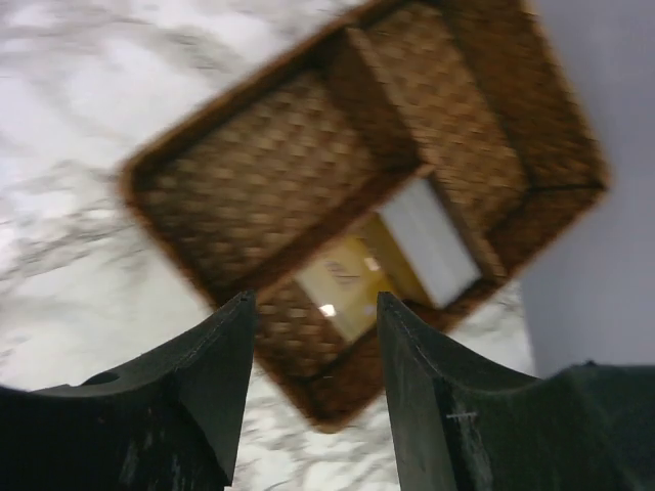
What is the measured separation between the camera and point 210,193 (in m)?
0.275

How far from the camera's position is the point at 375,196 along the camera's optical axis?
0.251 meters

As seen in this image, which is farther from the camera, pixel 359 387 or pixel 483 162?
pixel 483 162

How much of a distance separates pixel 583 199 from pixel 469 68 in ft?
0.441

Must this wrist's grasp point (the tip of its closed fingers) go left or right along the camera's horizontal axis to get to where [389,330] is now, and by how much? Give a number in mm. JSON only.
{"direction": "right", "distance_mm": 23}

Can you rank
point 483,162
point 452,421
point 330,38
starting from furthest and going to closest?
1. point 483,162
2. point 330,38
3. point 452,421

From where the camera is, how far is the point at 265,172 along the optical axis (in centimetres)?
28.4

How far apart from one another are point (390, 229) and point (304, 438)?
0.599 feet

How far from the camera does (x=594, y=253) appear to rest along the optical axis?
306mm

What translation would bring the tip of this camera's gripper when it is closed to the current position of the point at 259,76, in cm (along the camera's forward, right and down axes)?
(6.2, -3.2, -11.0)

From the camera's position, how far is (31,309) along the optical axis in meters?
0.254

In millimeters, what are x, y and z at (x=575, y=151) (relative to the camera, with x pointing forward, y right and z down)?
(288, 177, -70)

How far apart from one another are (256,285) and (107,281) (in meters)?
0.106

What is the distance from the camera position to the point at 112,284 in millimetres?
266

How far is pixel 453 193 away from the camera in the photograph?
24.9cm

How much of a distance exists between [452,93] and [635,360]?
25.0 centimetres

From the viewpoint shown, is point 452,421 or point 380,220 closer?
point 452,421

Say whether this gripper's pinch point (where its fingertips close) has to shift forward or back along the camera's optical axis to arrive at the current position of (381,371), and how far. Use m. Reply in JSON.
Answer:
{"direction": "forward", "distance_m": 0.108}

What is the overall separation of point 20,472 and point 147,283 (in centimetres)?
24.7

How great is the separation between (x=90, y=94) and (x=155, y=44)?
52 mm

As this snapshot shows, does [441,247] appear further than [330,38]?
Yes

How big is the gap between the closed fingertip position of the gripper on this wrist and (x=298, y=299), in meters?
0.153

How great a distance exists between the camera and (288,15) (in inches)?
11.04

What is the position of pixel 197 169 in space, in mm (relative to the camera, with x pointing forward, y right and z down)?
(271, -91, -54)

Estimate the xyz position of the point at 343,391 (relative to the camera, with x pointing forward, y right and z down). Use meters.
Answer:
(0.264, 0.008, 0.094)

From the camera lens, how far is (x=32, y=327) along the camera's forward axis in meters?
0.255

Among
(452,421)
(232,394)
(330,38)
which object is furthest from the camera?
(330,38)
